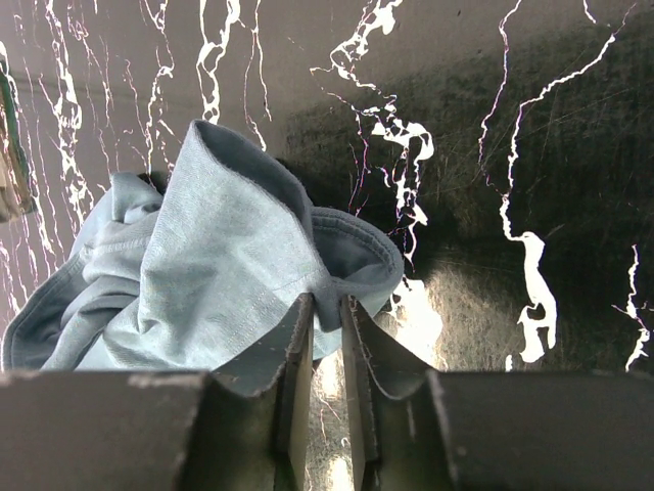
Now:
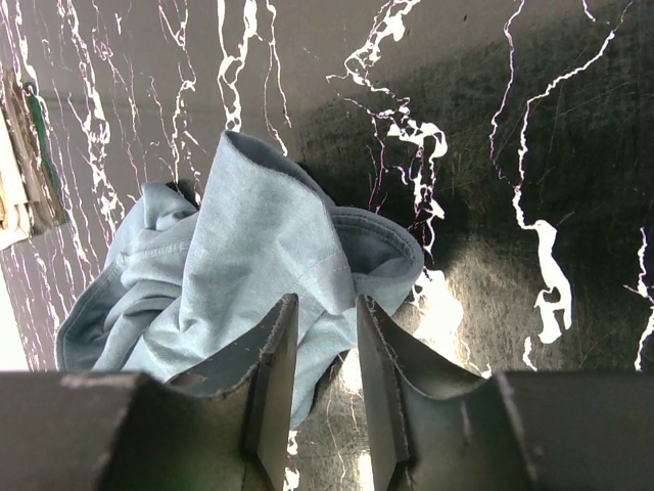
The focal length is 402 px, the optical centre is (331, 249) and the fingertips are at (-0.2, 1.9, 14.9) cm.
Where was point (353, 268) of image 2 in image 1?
[328, 272]
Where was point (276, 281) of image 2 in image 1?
[245, 284]
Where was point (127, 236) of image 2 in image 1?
[93, 228]
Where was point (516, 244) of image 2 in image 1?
[501, 256]
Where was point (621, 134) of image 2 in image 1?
[618, 144]
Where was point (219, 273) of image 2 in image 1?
[179, 272]
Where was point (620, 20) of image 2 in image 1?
[622, 23]
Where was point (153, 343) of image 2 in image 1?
[113, 343]
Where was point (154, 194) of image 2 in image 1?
[124, 185]
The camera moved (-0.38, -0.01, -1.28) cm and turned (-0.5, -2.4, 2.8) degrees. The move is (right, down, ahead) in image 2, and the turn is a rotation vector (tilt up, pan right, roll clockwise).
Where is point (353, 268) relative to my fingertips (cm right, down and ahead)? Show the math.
Match in image 1: (328, 272)
Lens distortion: small
With the camera's turn undone = (328, 272) rotated by (0.5, 2.4, -2.8) degrees = (346, 268)
Parallax in x = 346 - 353 = -7 px, too small to triangulate
Estimated depth ≈ 20.6 cm
Right of the camera = (x - centre x) · depth / focal length = (353 - 331) · 20.6 / 402 = 1.1 cm
Down from the camera = (y - centre y) · depth / focal length = (268 - 249) · 20.6 / 402 = 1.0 cm
From the fingertips = (right, down, depth) - fingertips = (1.1, 1.0, 20.6) - (-0.2, 1.9, 14.9) = (1.3, -0.9, 5.7) cm
If I closed now, would that point be between the fingertips? no
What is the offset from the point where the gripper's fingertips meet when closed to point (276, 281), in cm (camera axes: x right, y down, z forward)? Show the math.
Match in image 1: (245, 284)
Lens distortion: small
With the camera's turn undone = (245, 284) rotated by (0.5, 2.4, -2.8) degrees = (264, 284)
Parallax in x = 264 - 276 = -12 px
Pixels from centre = 264 - 331 = -67 px
Depth = (focal length · move right - pixels from centre · move ahead) / parallax = (402 · (-0.38) - (-67) · (-1.28)) / (-12) = (-152.76 - 85.76) / (-12) = -238.52 / (-12) = 19.9 cm
Right of the camera = (x - centre x) · depth / focal length = (276 - 331) · 19.9 / 402 = -2.7 cm
Down from the camera = (y - centre y) · depth / focal length = (281 - 249) · 19.9 / 402 = 1.6 cm
From the fingertips = (right, down, depth) - fingertips = (-2.7, 1.6, 19.9) - (-0.2, 1.9, 14.9) = (-2.5, -0.3, 5.0) cm
If I closed now, would that point be between the fingertips? no
